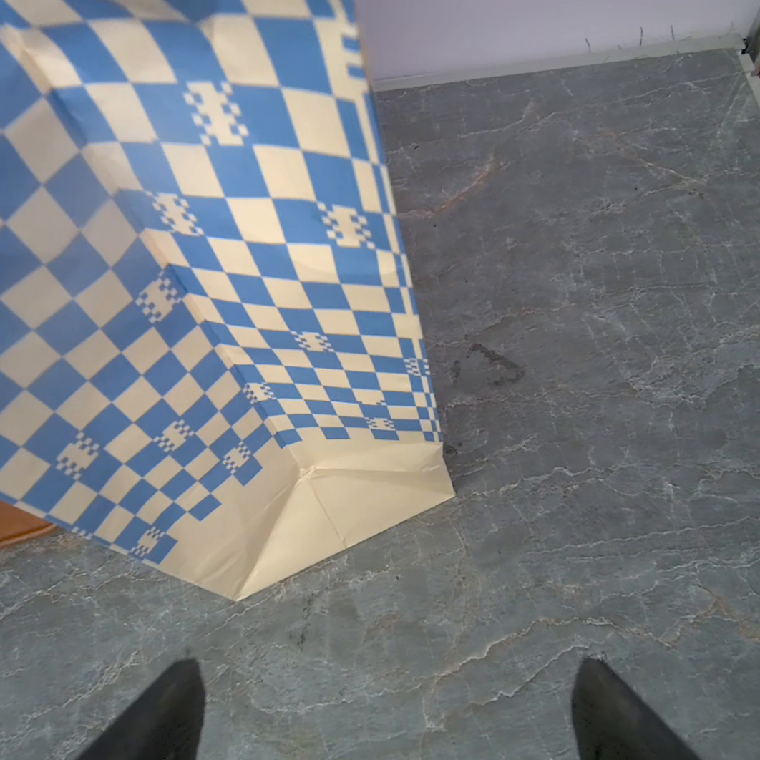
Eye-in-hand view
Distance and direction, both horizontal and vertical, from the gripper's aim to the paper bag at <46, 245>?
77 mm left, 70 mm up
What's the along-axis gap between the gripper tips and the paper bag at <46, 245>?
56 mm
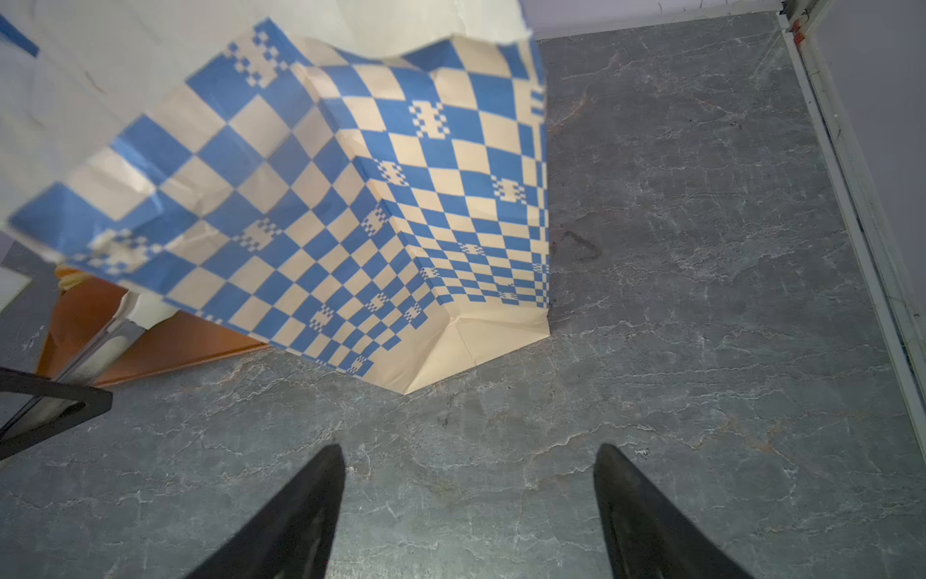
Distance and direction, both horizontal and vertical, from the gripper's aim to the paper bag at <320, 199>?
53 mm left, 58 mm up
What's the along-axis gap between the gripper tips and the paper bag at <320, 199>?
58 mm
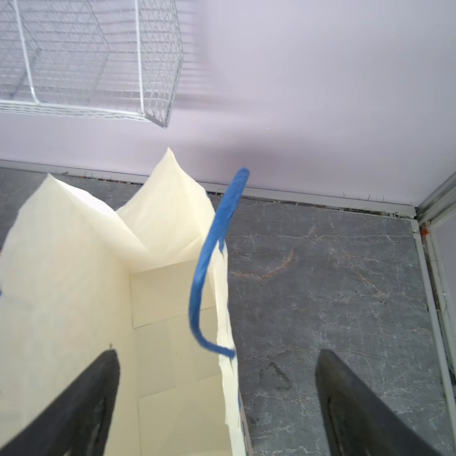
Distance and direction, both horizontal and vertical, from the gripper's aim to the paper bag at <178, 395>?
50 mm left, 277 mm down
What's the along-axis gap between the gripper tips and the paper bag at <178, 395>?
154 mm
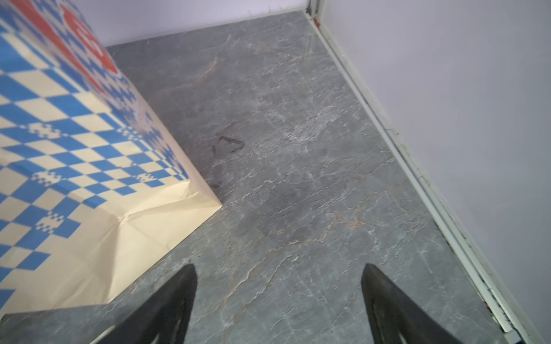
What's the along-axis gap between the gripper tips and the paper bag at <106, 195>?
66 mm
